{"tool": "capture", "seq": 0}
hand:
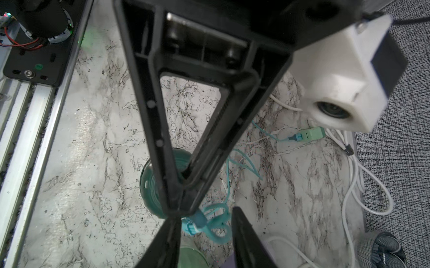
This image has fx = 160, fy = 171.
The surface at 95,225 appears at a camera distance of 10.1 inches.
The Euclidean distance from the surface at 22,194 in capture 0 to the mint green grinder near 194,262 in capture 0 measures 10.5 inches.
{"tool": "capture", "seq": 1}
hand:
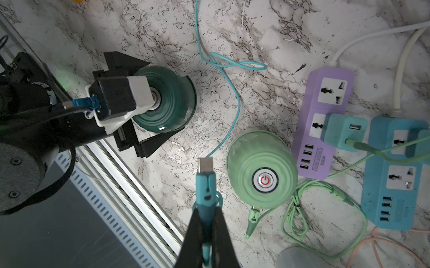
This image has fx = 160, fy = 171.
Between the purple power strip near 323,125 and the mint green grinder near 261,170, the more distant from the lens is the purple power strip.
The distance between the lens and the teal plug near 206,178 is 3.1 inches.
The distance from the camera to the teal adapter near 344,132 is 8.3 inches.
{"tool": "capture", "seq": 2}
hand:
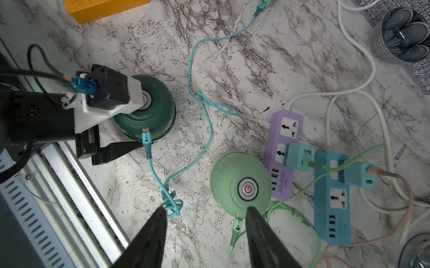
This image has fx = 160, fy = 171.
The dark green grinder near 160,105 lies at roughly 8.7 inches from the camera.
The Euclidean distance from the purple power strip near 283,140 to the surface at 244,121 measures 3.3 inches.
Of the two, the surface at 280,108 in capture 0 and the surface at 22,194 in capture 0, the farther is the surface at 280,108 in capture 0.
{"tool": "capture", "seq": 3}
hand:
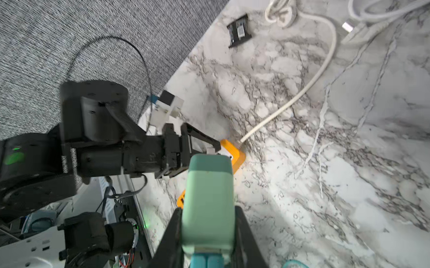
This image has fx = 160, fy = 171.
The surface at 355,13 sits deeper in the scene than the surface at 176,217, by 7.4 inches.
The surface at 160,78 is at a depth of 22.1 inches.
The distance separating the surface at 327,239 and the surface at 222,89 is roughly 12.3 inches.
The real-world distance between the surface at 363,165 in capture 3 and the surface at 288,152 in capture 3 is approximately 3.7 inches.
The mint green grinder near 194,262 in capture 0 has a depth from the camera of 8.5 inches.
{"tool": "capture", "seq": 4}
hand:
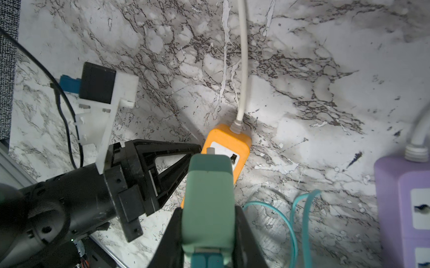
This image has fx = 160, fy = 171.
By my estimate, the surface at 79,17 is 9.4 inches from the camera.
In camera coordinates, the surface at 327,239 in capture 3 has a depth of 9.4 inches.
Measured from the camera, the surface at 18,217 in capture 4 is 4.8 inches away.
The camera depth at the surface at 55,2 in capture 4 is 9.7 inches.
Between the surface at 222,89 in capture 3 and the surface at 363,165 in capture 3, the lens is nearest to the surface at 363,165 in capture 3.
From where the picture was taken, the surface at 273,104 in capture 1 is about 11.3 inches away.
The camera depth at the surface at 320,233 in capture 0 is 16.1 inches.
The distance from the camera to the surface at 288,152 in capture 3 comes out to 11.3 inches.
